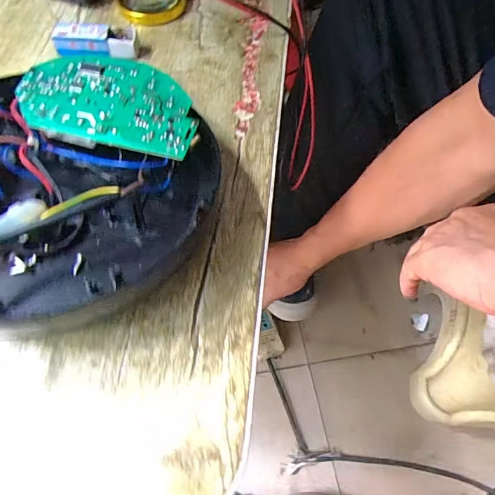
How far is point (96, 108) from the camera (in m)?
0.279
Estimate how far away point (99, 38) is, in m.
0.353
